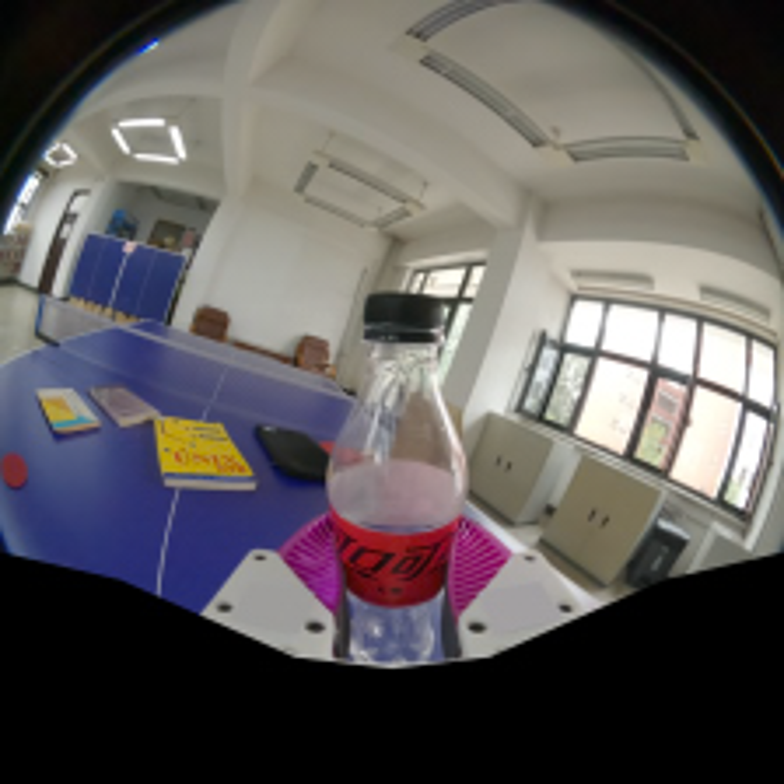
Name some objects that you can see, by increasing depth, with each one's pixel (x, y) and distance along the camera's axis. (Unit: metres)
small colorful book: [190, 453], 0.494 m
black pouch: [295, 453], 0.726 m
grey metal cabinet: [603, 512], 1.937 m
grey metal cabinet: [512, 467], 2.792 m
brown leather chair: [208, 320], 4.573 m
brown leather chair: [313, 355], 5.807 m

